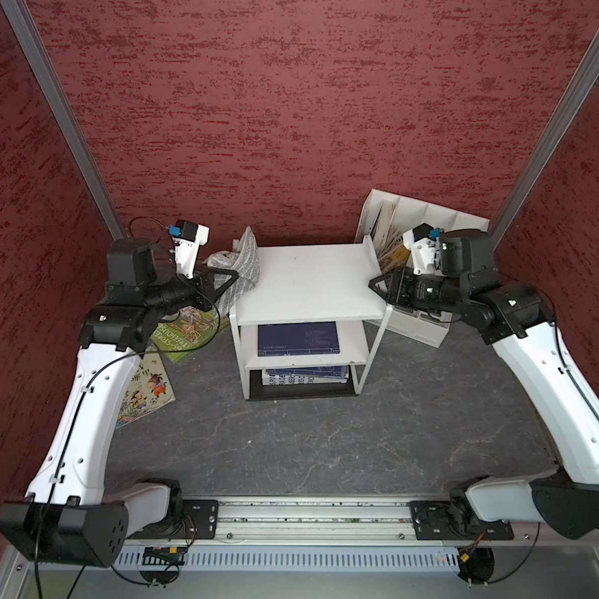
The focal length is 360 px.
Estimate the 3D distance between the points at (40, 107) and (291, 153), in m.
0.59
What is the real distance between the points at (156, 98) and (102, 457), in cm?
79.3
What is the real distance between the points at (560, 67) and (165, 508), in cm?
122.6
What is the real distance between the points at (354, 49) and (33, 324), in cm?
91.6
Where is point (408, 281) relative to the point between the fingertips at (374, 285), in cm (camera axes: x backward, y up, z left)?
10.0, 0.3, -3.2
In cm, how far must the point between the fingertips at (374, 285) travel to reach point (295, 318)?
17.0
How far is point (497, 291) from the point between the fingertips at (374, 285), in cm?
24.9
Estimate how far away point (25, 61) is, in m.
0.77
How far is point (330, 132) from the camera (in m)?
0.91
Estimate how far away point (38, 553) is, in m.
0.40
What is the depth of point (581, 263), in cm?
83.7
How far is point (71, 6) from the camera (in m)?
0.72
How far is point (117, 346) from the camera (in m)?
0.46
